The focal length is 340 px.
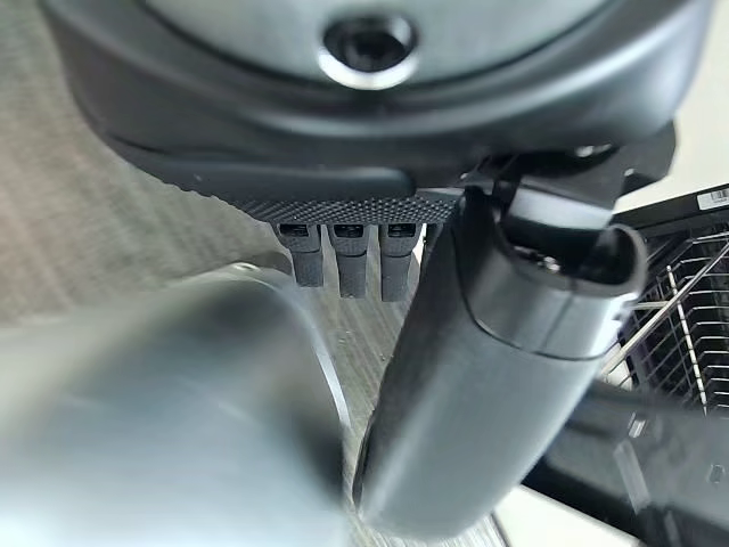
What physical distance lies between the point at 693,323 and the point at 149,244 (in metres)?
0.78

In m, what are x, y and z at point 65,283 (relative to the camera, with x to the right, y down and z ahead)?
(-0.484, -0.005, 0.531)

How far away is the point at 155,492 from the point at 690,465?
5.25 inches

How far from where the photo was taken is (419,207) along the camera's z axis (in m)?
0.09

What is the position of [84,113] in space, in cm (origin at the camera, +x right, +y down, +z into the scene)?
(-4.7, -2.7, 5.4)

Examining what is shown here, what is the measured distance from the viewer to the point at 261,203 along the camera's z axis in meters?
0.08

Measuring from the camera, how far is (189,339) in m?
0.09

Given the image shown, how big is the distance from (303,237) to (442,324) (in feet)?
0.26

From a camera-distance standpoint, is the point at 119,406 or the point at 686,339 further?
the point at 686,339

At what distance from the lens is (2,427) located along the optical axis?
0.06m

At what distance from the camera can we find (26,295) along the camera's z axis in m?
0.51

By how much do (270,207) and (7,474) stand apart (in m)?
0.07

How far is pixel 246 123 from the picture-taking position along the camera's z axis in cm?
4.9

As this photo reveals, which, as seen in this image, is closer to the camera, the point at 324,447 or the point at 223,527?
the point at 223,527

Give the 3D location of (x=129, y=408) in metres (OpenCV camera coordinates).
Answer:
(-0.054, 0.026, 0.074)

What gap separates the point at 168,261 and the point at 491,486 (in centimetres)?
63.6

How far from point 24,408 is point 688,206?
485mm

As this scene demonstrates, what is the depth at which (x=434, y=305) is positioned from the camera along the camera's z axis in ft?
0.22

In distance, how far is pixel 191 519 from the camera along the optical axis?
0.07m

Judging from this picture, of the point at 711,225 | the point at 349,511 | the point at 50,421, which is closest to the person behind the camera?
the point at 50,421

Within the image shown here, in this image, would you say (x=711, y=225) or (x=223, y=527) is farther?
(x=711, y=225)

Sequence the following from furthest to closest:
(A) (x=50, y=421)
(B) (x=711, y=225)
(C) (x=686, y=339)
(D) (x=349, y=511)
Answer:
(C) (x=686, y=339) → (B) (x=711, y=225) → (D) (x=349, y=511) → (A) (x=50, y=421)

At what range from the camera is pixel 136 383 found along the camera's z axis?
3.10 inches
